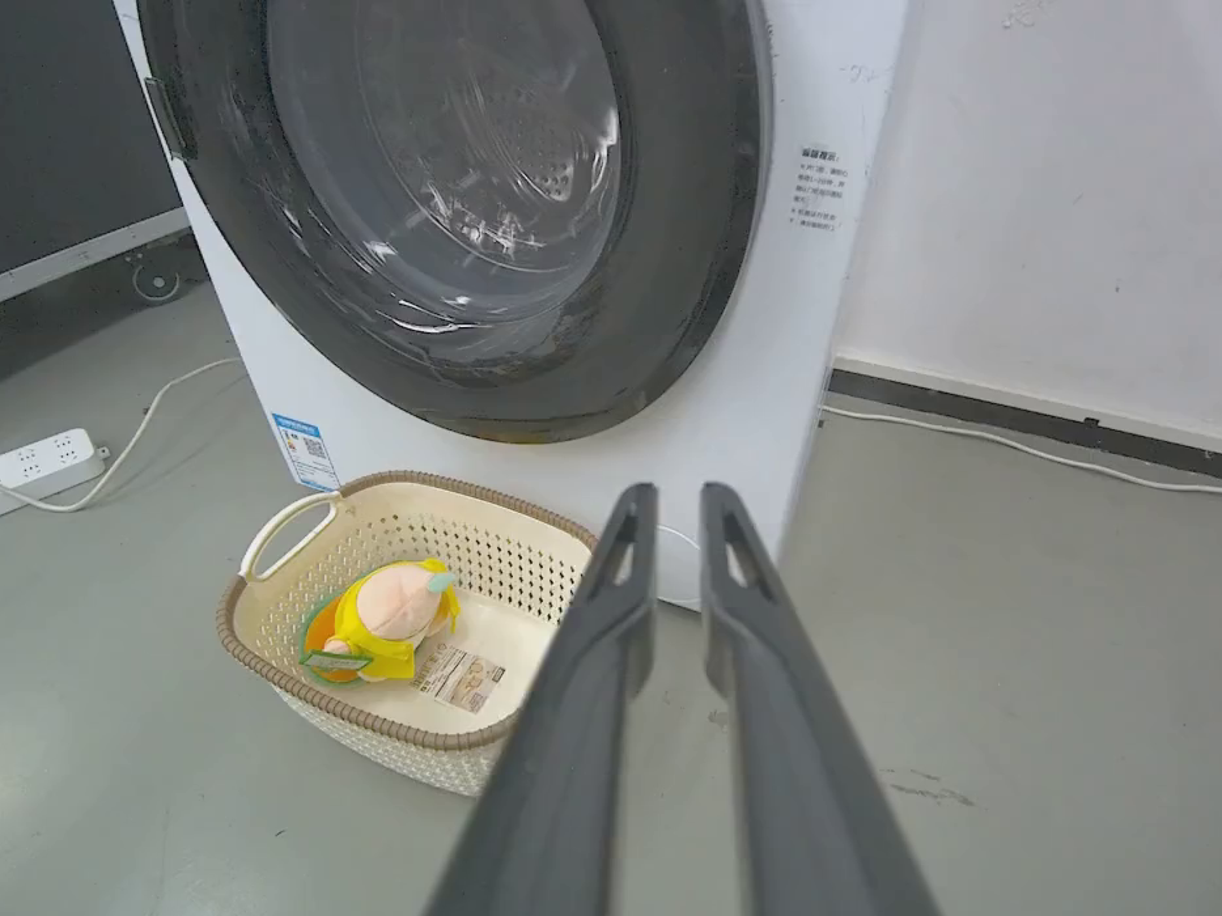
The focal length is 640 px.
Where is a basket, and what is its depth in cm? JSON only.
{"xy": [406, 514], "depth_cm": 67.6}
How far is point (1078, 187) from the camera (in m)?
0.796
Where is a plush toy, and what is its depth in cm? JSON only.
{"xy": [394, 610], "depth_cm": 55.1}
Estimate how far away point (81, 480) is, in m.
0.859
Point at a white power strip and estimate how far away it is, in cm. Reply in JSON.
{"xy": [56, 462], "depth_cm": 84.5}
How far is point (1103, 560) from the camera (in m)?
0.815
